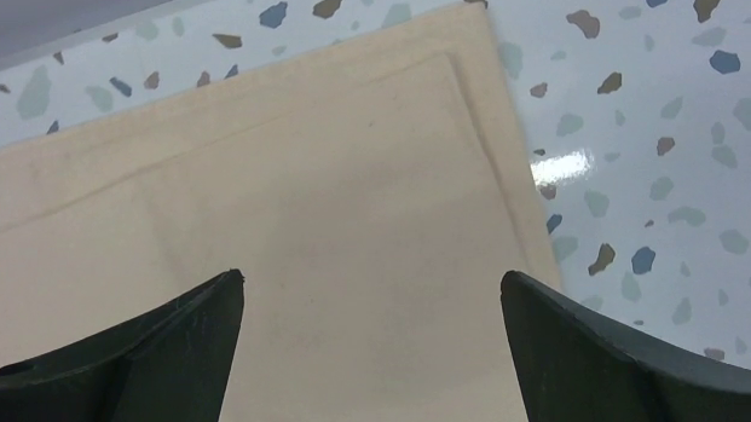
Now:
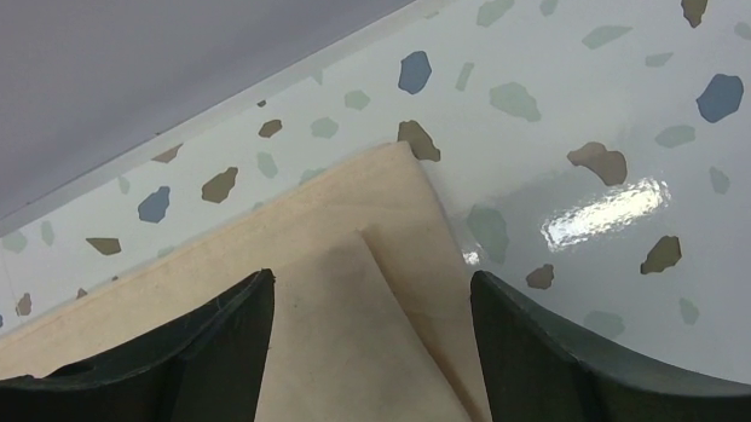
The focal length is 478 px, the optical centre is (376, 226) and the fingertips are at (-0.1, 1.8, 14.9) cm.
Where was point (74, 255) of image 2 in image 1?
[200, 46]
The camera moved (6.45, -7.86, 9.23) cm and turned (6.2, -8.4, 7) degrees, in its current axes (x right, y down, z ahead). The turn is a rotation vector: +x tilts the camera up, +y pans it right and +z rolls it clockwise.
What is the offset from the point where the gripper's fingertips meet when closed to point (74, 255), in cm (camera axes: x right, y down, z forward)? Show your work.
Match in image 1: (200, 46)
Lens distortion: small
With the camera's turn undone = (200, 46) rotated by (-6.2, 8.4, -7) degrees = (264, 126)
Shift in x = 264 - 74 = 190 px
Pixels from centre = 264 - 376 = -112 px
Depth = (focal length * move right - pixels from centre * move ahead) / shift = (478 * 6.45 - (-112) * 9.23) / 190 = (3083.1 - (-1033.76)) / 190 = 4116.86 / 190 = 21.7 cm
Right of the camera ≈ -13.9 cm
Down from the camera ≈ 1.3 cm
Offset = (right, down, depth) - fingertips = (-13.9, 1.3, 21.7) - (-0.1, 1.8, 14.9) = (-13.8, -0.5, 6.8) cm
Between the fingers? no
